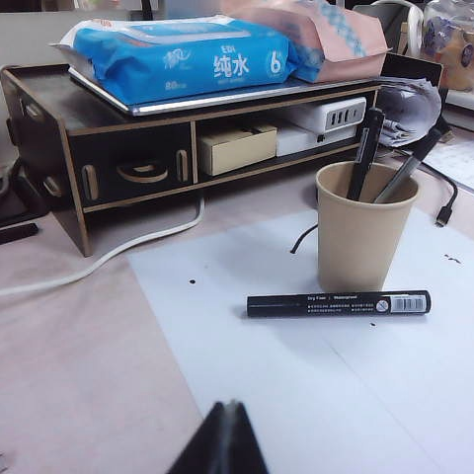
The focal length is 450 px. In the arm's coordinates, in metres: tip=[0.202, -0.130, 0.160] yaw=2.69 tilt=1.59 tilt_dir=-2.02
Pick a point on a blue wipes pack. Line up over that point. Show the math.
Blue wipes pack: at (142, 61)
Going straight down, the gripper lands: below the picture
Offset right in the picture ≈ -0.098 m
Offset up in the picture ≈ 0.308 m
Picture right, in the arm's axes = (cos(yaw), sin(yaw)) = (cos(2.69), sin(2.69)) = (-0.900, 0.436)
Picture up, in the arm's axes = (-sin(yaw), cos(yaw)) = (-0.436, -0.900)
Move = offset right * picture right + offset up * picture up = -0.098 * (-0.900, 0.436) + 0.308 * (-0.436, -0.900) = (-0.046, -0.320) m
New position = tip + move = (0.202, -0.130) + (-0.046, -0.320) = (0.156, -0.450) m
Distance to move = sqrt((-0.046)^2 + (-0.320)^2) = 0.323 m
Lined up to begin with (within 0.02 m)? 0.323 >= 0.02, so no
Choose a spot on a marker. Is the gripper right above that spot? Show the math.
Marker: at (359, 303)
Going straight down, the gripper lands: below the picture
Offset right in the picture ≈ 0.074 m
Offset up in the picture ≈ 0.204 m
Picture right, in the arm's axes = (cos(yaw), sin(yaw)) = (cos(2.69), sin(2.69)) = (-0.900, 0.436)
Picture up, in the arm's axes = (-sin(yaw), cos(yaw)) = (-0.436, -0.900)
Move = offset right * picture right + offset up * picture up = 0.074 * (-0.900, 0.436) + 0.204 * (-0.436, -0.900) = (-0.156, -0.151) m
New position = tip + move = (0.202, -0.130) + (-0.156, -0.151) = (0.046, -0.281) m
Distance to move = sqrt((-0.156)^2 + (-0.151)^2) = 0.217 m
Lined up (within 0.02 m)? 0.217 >= 0.02, so no
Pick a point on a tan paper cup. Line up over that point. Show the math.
Tan paper cup: at (359, 232)
Going straight down, the gripper lands: below the picture
Offset right in the picture ≈ 0.069 m
Offset up in the picture ≈ 0.211 m
Picture right, in the arm's axes = (cos(yaw), sin(yaw)) = (cos(2.69), sin(2.69)) = (-0.900, 0.436)
Picture up, in the arm's axes = (-sin(yaw), cos(yaw)) = (-0.436, -0.900)
Move = offset right * picture right + offset up * picture up = 0.069 * (-0.900, 0.436) + 0.211 * (-0.436, -0.900) = (-0.154, -0.160) m
New position = tip + move = (0.202, -0.130) + (-0.154, -0.160) = (0.048, -0.290) m
Distance to move = sqrt((-0.154)^2 + (-0.160)^2) = 0.222 m
Lined up to begin with (within 0.02 m)? 0.222 >= 0.02, so no
